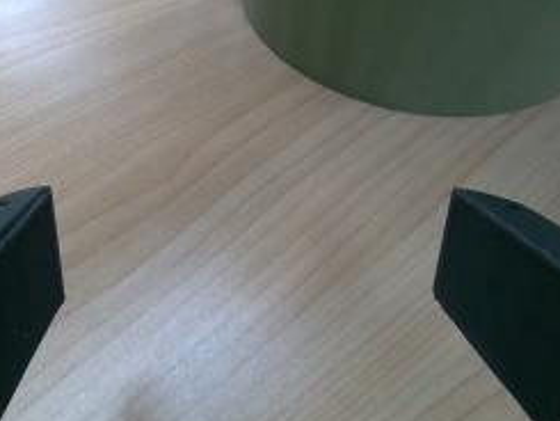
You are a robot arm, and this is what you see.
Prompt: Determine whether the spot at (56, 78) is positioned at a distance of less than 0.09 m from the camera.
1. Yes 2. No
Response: 2

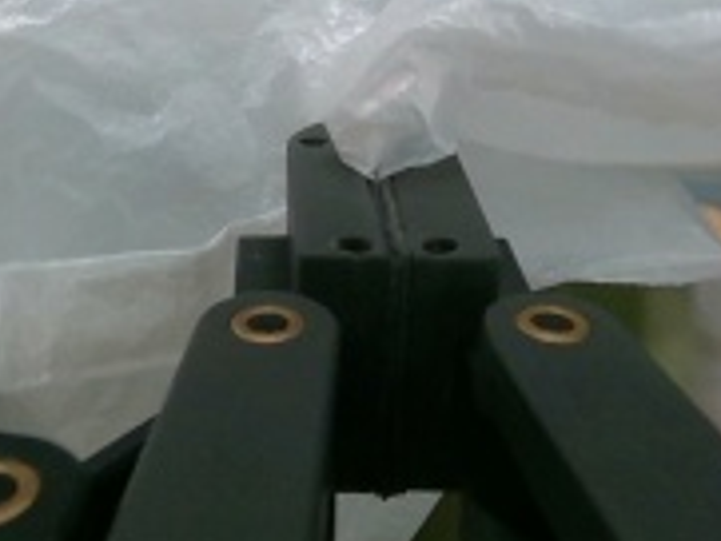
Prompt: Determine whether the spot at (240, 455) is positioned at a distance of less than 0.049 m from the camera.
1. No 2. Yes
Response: 1

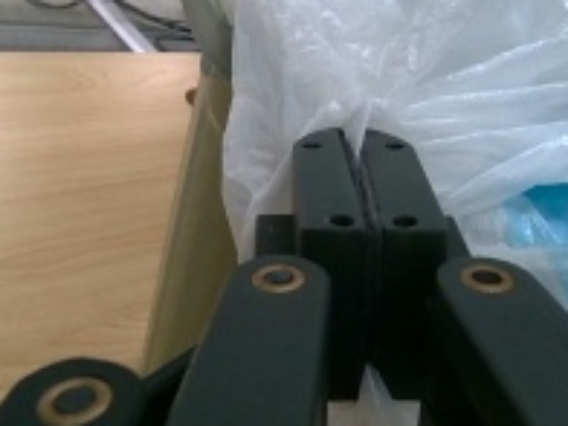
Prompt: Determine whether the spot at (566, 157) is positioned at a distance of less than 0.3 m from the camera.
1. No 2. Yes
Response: 2

